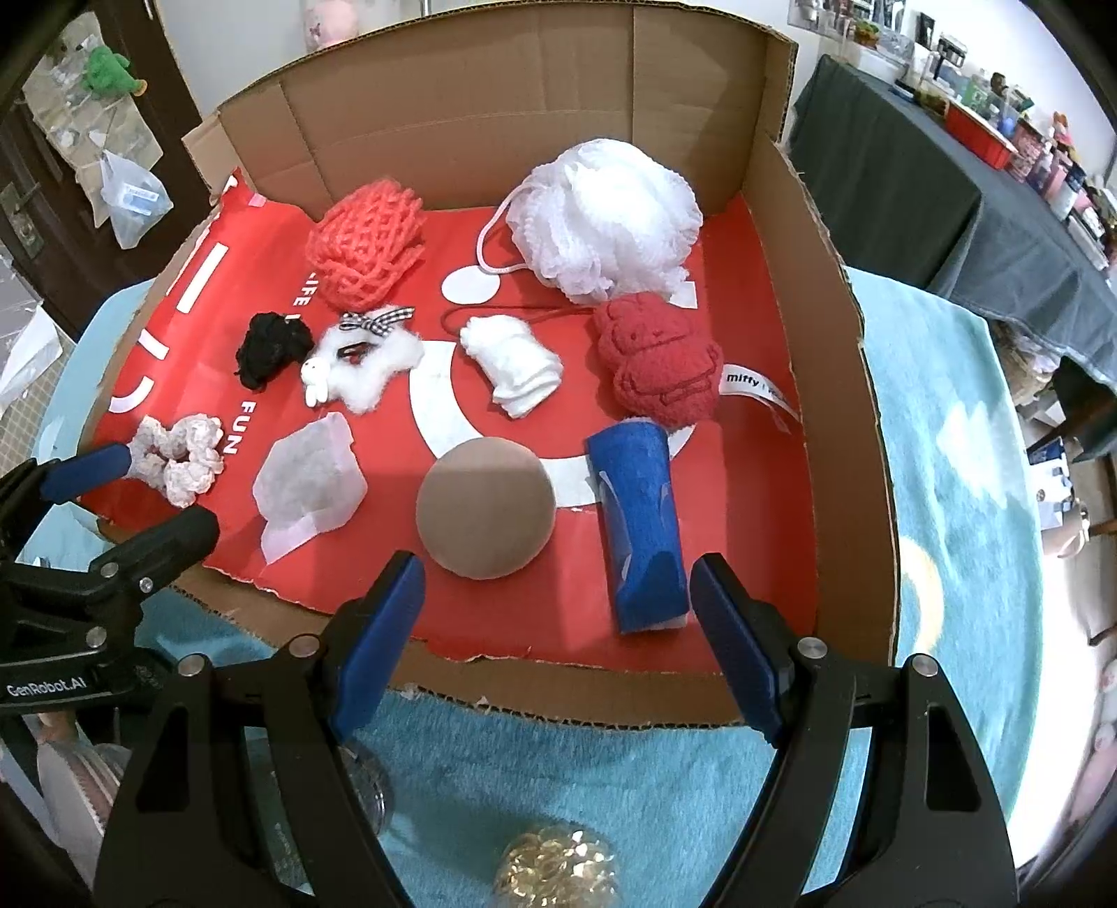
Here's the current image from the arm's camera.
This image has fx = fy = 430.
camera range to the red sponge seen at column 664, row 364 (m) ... 0.150
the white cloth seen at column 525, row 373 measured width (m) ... 0.026
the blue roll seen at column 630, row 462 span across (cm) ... 2.5
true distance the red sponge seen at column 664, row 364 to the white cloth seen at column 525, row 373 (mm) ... 52
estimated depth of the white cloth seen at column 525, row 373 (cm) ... 16.2
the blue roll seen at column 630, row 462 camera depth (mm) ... 151
